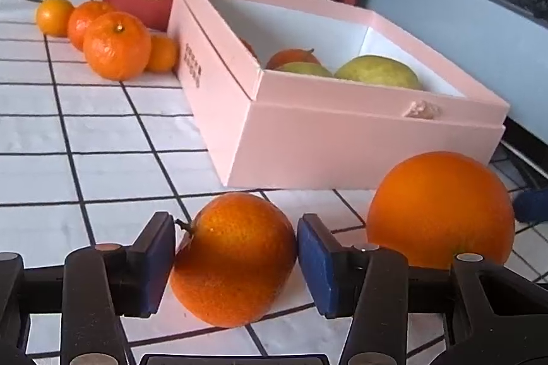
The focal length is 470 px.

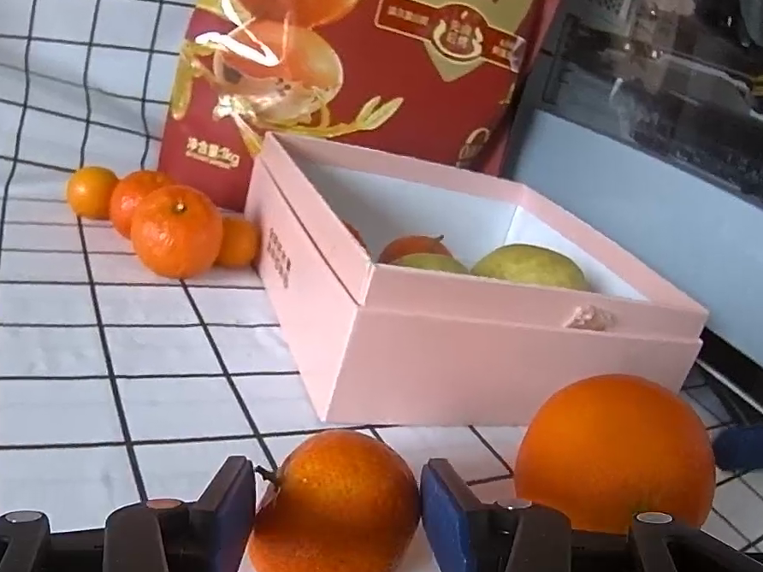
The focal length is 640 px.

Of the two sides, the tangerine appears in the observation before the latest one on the left.
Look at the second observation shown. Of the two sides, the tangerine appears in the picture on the left.
